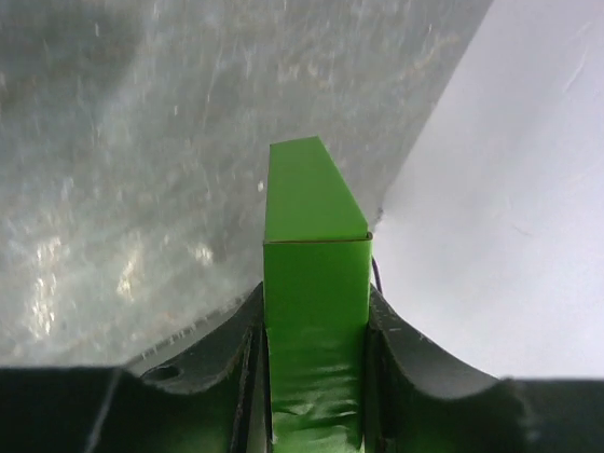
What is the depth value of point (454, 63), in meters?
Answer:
0.664 meters.
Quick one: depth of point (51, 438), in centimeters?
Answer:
3.2 centimeters.
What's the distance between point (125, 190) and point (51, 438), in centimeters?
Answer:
21.9 centimeters.
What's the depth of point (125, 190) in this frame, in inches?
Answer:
9.2 inches.
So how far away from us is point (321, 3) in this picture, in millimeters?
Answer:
281 millimeters.
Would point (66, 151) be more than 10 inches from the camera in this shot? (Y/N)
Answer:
N.
